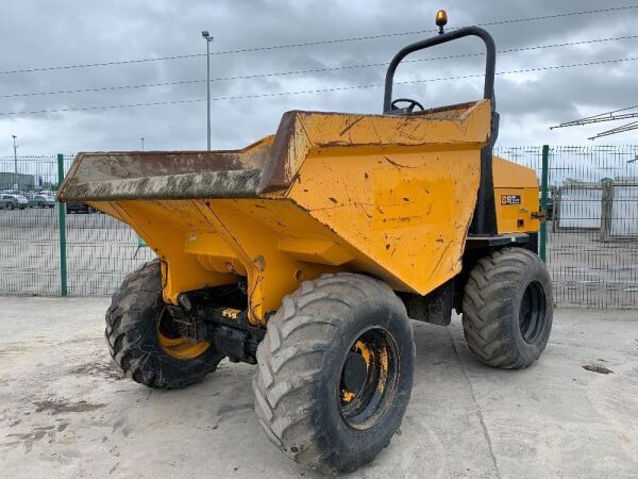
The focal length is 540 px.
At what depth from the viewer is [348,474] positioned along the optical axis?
9.70ft

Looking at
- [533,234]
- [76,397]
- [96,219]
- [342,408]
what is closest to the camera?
[342,408]

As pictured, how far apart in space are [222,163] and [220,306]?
51.0 inches

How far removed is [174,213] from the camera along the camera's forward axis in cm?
321

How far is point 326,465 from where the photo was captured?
2775 millimetres

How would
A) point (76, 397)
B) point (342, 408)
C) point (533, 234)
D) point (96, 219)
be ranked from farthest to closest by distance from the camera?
1. point (96, 219)
2. point (533, 234)
3. point (76, 397)
4. point (342, 408)

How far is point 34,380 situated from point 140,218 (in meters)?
2.09

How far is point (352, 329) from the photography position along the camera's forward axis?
2.81m

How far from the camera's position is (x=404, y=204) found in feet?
10.3

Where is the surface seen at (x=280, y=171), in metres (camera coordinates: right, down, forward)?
(-0.17, -0.29, 2.34)

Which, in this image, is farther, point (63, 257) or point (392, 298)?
point (63, 257)

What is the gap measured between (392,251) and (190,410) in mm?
1947

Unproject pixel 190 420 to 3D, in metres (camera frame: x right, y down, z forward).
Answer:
(-0.88, 1.24, 3.71)

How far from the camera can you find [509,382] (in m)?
4.34

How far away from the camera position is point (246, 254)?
3.03 meters

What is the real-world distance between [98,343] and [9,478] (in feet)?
9.14

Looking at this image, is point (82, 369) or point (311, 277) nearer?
point (311, 277)

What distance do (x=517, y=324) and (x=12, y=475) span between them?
3.61 meters

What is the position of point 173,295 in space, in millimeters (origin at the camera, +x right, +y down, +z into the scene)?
(-991, 381, 3689)

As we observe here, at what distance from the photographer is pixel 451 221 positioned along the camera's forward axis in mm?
3662

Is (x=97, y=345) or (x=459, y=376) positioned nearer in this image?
(x=459, y=376)

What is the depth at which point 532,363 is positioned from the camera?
4.70 metres

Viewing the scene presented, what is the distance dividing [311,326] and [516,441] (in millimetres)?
1622
